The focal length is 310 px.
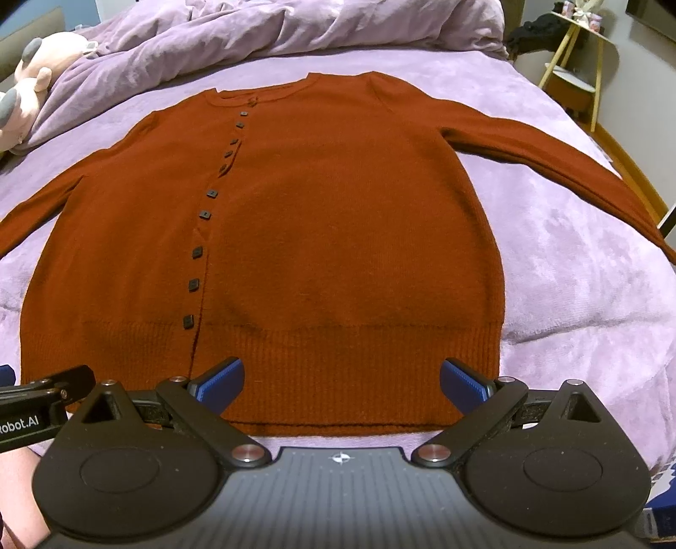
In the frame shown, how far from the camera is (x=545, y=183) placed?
10.75 inches

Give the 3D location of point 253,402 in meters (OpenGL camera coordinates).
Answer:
(-0.057, -0.074, -0.188)

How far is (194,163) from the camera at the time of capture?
31.0 cm

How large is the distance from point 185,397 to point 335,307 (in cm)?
14.2

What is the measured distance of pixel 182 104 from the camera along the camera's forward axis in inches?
16.70

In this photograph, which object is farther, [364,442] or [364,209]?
[364,209]

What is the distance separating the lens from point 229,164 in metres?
0.300

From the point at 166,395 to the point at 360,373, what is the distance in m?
0.135

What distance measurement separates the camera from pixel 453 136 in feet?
1.007

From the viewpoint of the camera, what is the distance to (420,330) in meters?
0.201

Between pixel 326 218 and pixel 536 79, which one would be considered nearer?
pixel 326 218

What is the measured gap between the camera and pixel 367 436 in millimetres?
178

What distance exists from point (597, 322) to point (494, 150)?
0.691 feet

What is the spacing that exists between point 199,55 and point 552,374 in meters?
0.812

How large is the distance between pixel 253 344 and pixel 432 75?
0.533m

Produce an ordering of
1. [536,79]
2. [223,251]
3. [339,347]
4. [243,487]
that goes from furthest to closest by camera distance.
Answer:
1. [536,79]
2. [223,251]
3. [339,347]
4. [243,487]

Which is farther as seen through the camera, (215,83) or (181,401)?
(215,83)

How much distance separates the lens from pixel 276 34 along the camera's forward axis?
1.681ft

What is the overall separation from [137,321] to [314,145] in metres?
0.244

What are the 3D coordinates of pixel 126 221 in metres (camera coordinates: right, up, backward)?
(-0.217, 0.067, -0.260)

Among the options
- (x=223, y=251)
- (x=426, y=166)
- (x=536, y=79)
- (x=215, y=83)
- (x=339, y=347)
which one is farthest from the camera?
(x=536, y=79)

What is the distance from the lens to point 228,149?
1.047 feet

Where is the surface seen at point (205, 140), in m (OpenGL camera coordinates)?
(-0.169, 0.182, -0.337)
